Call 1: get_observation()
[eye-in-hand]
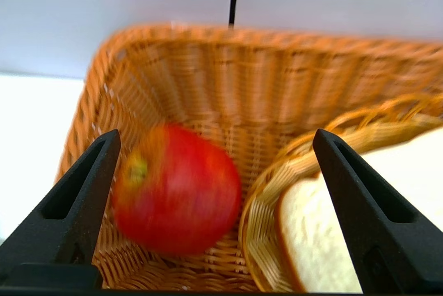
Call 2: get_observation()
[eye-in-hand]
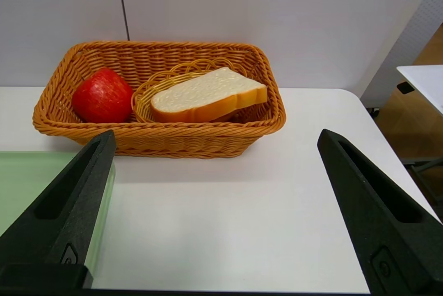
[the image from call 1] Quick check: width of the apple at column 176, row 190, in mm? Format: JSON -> {"estimate_mm": 73}
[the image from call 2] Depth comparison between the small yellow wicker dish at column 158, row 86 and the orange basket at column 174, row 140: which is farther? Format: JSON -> {"estimate": "small yellow wicker dish"}
